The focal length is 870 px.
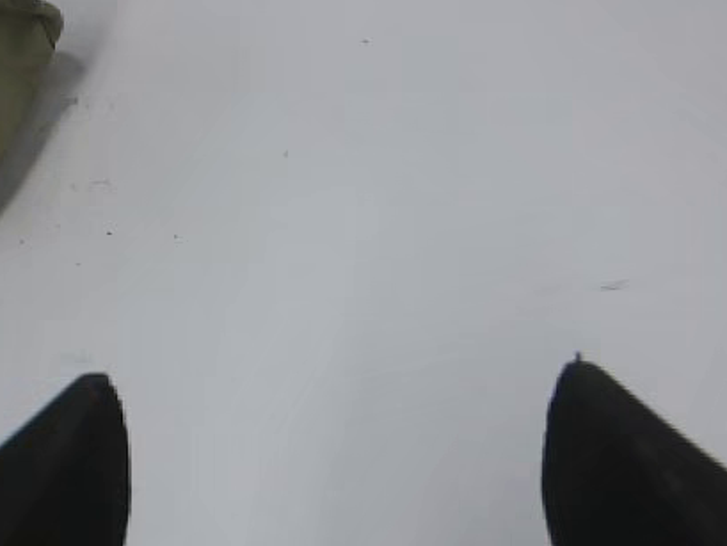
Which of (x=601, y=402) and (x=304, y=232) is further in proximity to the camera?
(x=304, y=232)

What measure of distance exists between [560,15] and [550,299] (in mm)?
191

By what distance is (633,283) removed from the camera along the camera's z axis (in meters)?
0.406

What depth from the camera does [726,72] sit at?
1.580 feet

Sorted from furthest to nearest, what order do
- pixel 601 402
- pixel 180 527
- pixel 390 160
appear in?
pixel 390 160 → pixel 180 527 → pixel 601 402

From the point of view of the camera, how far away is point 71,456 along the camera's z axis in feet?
0.318

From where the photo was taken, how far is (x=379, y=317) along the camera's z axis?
392mm

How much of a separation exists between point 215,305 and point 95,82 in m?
0.153

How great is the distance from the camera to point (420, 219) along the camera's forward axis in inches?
16.59

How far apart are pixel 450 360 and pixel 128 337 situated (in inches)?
5.57

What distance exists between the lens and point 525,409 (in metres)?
0.371

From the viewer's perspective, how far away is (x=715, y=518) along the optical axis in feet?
0.270

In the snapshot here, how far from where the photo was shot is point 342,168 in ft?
1.433

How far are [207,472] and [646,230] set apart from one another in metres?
0.234

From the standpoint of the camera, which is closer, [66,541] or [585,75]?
[66,541]

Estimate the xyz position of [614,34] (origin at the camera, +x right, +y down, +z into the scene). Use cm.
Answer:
(14.1, -13.4, 49.4)

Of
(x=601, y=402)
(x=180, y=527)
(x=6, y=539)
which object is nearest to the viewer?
(x=6, y=539)

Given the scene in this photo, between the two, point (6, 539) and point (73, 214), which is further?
point (73, 214)

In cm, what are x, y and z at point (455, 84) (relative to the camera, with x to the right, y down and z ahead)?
(5.0, -10.2, 47.0)

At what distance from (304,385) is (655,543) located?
0.957ft

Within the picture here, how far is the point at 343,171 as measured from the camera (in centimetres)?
43.5

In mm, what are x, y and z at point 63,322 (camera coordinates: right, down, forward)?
(-133, 22, 384)

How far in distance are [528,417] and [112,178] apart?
0.747 feet
